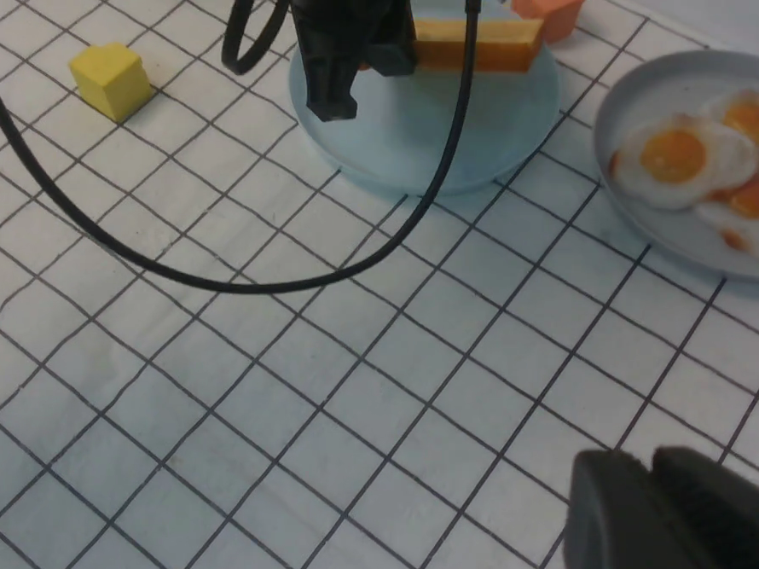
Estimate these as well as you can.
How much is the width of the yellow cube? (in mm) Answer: About 50 millimetres.
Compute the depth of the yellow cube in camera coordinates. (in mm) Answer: About 525 millimetres.
